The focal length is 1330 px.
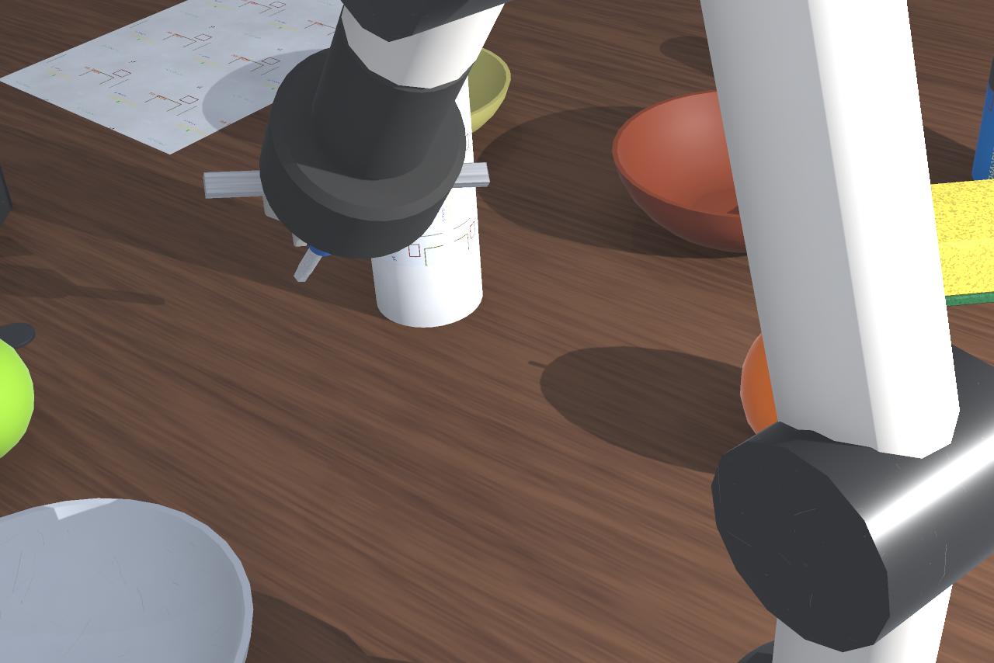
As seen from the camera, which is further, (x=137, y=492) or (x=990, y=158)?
(x=990, y=158)

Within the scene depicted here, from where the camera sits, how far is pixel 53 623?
1.798 feet

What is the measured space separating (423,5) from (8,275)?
0.487 meters

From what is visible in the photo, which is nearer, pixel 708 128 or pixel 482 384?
pixel 482 384

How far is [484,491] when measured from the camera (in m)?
0.617

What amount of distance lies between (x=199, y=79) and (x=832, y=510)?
75.2cm

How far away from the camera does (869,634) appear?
369 millimetres

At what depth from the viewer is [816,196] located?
340 mm

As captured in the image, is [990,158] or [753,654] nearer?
[753,654]

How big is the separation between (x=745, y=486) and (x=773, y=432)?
0.80 inches

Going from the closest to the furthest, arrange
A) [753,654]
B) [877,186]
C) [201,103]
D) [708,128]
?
1. [877,186]
2. [753,654]
3. [708,128]
4. [201,103]

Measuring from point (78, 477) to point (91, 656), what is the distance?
0.395 ft

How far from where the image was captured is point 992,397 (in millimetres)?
384

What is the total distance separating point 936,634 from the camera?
412mm

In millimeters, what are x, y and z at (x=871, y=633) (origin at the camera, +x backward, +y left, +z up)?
(-368, -104, -84)

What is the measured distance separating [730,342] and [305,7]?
565 mm

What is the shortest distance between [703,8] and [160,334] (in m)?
0.466

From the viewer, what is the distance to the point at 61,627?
0.548 meters

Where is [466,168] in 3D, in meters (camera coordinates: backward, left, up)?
(-0.608, 0.014, 0.074)

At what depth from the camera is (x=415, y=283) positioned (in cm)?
70.9

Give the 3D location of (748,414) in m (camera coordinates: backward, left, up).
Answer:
(-0.605, -0.115, -0.038)

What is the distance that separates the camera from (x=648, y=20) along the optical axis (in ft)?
3.437

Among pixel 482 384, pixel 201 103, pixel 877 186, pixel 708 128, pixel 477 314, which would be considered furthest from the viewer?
pixel 201 103
